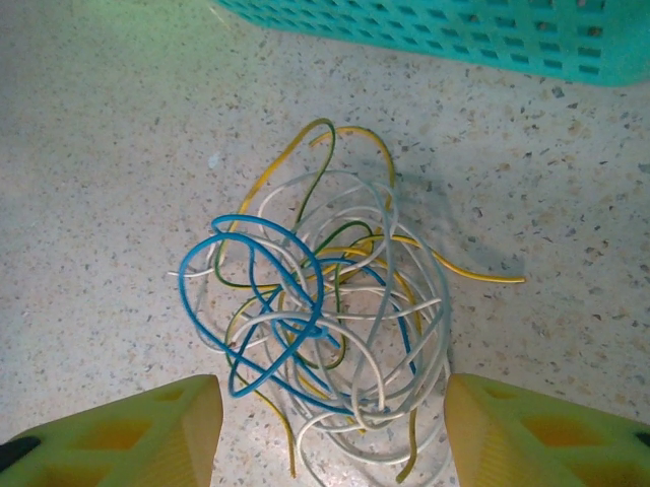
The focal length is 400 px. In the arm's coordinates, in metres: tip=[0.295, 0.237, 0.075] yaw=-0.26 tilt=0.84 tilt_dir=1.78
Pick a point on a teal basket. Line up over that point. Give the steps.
Teal basket: pixel (488, 36)
Going straight down, the gripper lands at: (403, 380)
Offset right in the image ~ 0.044 m
Offset up in the image ~ 0.105 m
Image right, in the arm's axes = (cos(yaw), sin(yaw)) = (cos(-0.26), sin(-0.26)) = (0.966, -0.257)
Image up, in the arm's axes = (-sin(yaw), cos(yaw)) = (0.257, 0.966)
Move = offset right * image right + offset up * image up = 0.044 * (0.966, -0.257) + 0.105 * (0.257, 0.966) = (0.069, 0.090) m
Target = tip + move = (0.295, 0.237) + (0.069, 0.090) = (0.364, 0.327) m
Length of the move = sqrt(0.069**2 + 0.090**2) = 0.113 m
Lined up before moving (within 0.02 m)? 0.113 >= 0.02, so no
